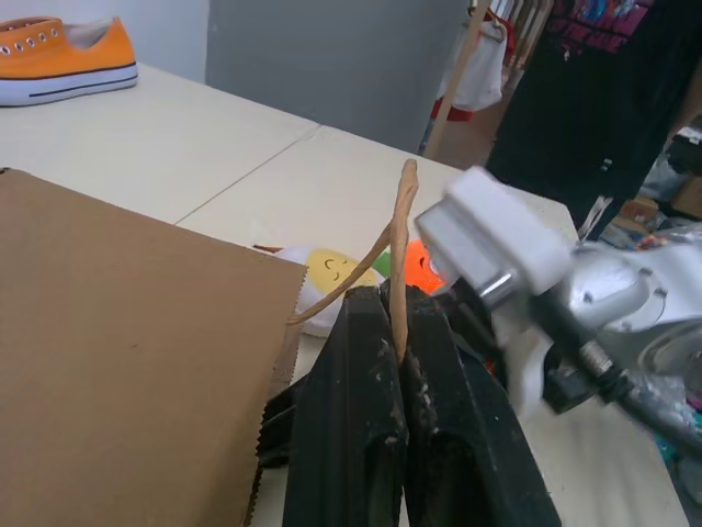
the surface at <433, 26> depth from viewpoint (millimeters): 878
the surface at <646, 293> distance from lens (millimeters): 196
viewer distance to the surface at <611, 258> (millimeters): 204
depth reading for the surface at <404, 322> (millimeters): 71
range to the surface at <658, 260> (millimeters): 207
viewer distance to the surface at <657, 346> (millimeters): 197
